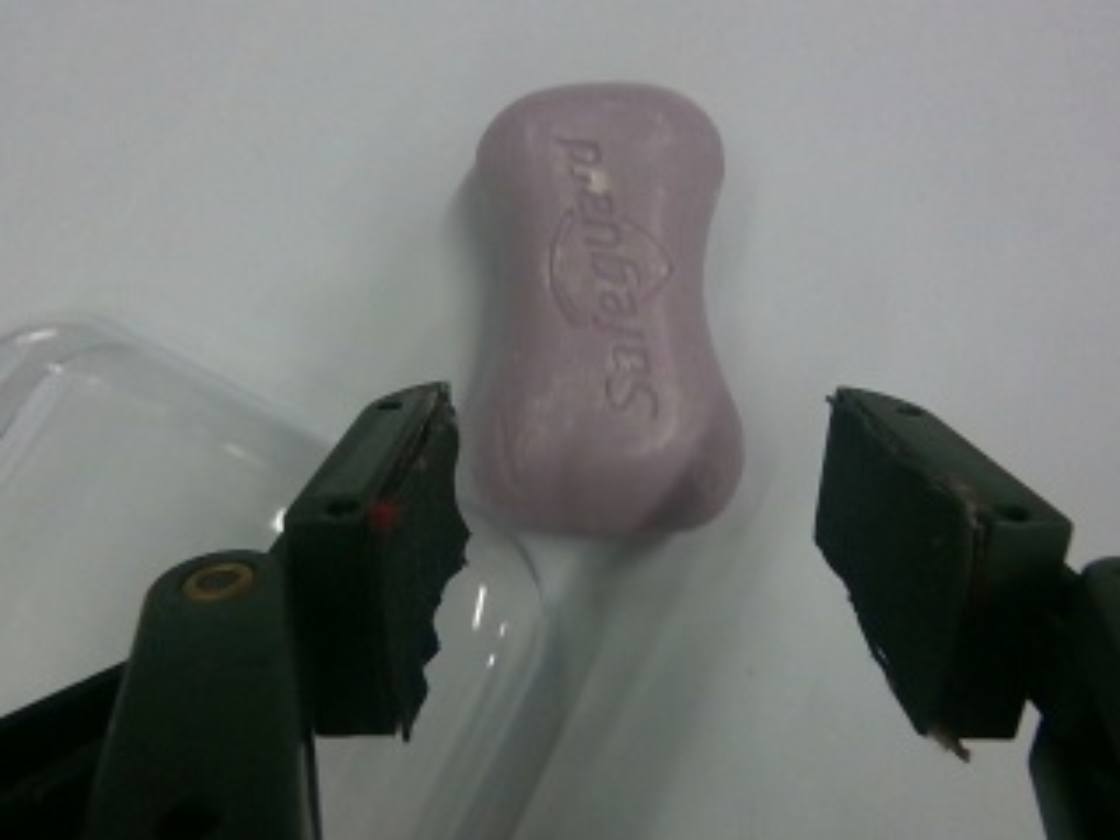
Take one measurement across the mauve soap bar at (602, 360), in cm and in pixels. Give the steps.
Real size ≈ 8.7 cm
Edge pixels: (602, 85), (602, 537)
Apparent size = 537 - 85 = 452 px
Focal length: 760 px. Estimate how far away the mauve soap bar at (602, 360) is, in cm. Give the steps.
Depth = focal length × real size / apparent size = 760 × 8.7 / 452 = 14.6 cm
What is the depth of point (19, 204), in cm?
18.1
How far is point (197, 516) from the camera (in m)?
0.16
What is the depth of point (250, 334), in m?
0.17
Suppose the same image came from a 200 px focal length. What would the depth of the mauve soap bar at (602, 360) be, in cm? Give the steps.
Depth = focal length × real size / apparent size = 200 × 8.7 / 452 = 3.8 cm
